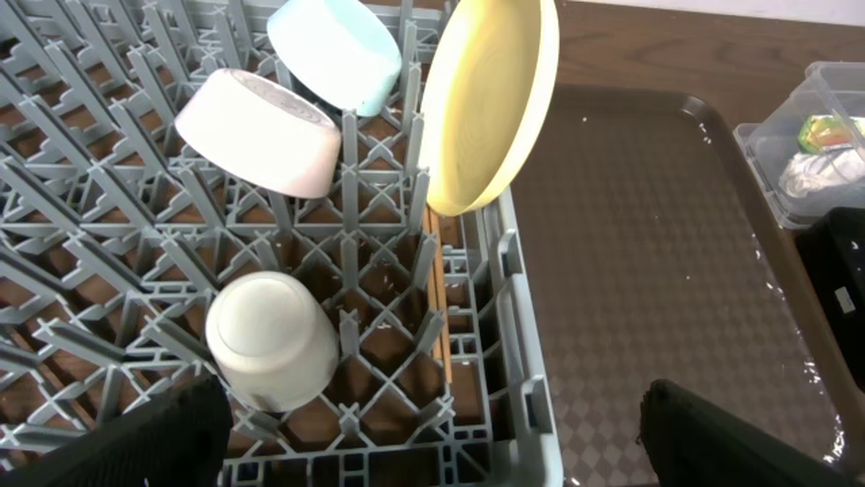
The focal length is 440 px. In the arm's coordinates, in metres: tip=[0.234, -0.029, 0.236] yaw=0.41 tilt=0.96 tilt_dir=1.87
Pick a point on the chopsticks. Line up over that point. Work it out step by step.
Chopsticks: at (439, 288)
Going straight down, the gripper lands at: (379, 455)
Gap right in the image ≈ 0.039 m
Gap up in the image ≈ 0.120 m
Image right, in the arm's axes = (cos(yaw), sin(yaw)) = (cos(0.41), sin(0.41)) = (0.917, 0.399)
Image up, in the arm's axes = (-sin(yaw), cos(yaw)) = (-0.399, 0.917)
Move = gap right × image right + gap up × image up = 0.039 × (0.917, 0.399) + 0.120 × (-0.399, 0.917) = (-0.012, 0.126) m
Goal = tip + move = (0.234, -0.029) + (-0.012, 0.126) = (0.222, 0.097) m
Length of the move = √((-0.012)² + 0.126²) = 0.127 m
Lined up before the move (within 0.02 m)? 0.127 ≥ 0.02, so no
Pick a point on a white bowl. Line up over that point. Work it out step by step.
White bowl: at (257, 131)
Going straight down, the gripper lands at: (379, 455)
Gap right in the image ≈ -0.097 m
Gap up in the image ≈ 0.185 m
Image right, in the arm's axes = (cos(yaw), sin(yaw)) = (cos(0.41), sin(0.41)) = (0.917, 0.399)
Image up, in the arm's axes = (-sin(yaw), cos(yaw)) = (-0.399, 0.917)
Move = gap right × image right + gap up × image up = -0.097 × (0.917, 0.399) + 0.185 × (-0.399, 0.917) = (-0.163, 0.131) m
Goal = tip + move = (0.234, -0.029) + (-0.163, 0.131) = (0.071, 0.102) m
Length of the move = √((-0.163)² + 0.131²) = 0.209 m
Lined up before the move (within 0.02 m)? 0.209 ≥ 0.02, so no
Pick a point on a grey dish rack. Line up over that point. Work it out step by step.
Grey dish rack: at (521, 337)
Going straight down, the gripper lands at: (379, 455)
Gap right in the image ≈ 0.077 m
Gap up in the image ≈ 0.061 m
Image right, in the arm's axes = (cos(yaw), sin(yaw)) = (cos(0.41), sin(0.41)) = (0.917, 0.399)
Image up, in the arm's axes = (-sin(yaw), cos(yaw)) = (-0.399, 0.917)
Move = gap right × image right + gap up × image up = 0.077 × (0.917, 0.399) + 0.061 × (-0.399, 0.917) = (0.046, 0.087) m
Goal = tip + move = (0.234, -0.029) + (0.046, 0.087) = (0.280, 0.058) m
Length of the move = √(0.046² + 0.087²) = 0.098 m
Lined up before the move (within 0.02 m)? 0.098 ≥ 0.02, so no
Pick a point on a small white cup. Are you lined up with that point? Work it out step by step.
Small white cup: at (270, 337)
Going straight down, the gripper lands at: (379, 455)
Gap right in the image ≈ -0.065 m
Gap up in the image ≈ 0.051 m
Image right, in the arm's axes = (cos(yaw), sin(yaw)) = (cos(0.41), sin(0.41)) = (0.917, 0.399)
Image up, in the arm's axes = (-sin(yaw), cos(yaw)) = (-0.399, 0.917)
Move = gap right × image right + gap up × image up = -0.065 × (0.917, 0.399) + 0.051 × (-0.399, 0.917) = (-0.080, 0.021) m
Goal = tip + move = (0.234, -0.029) + (-0.080, 0.021) = (0.154, -0.008) m
Length of the move = √((-0.080)² + 0.021²) = 0.083 m
Lined up (within 0.02 m)? 0.083 ≥ 0.02, so no
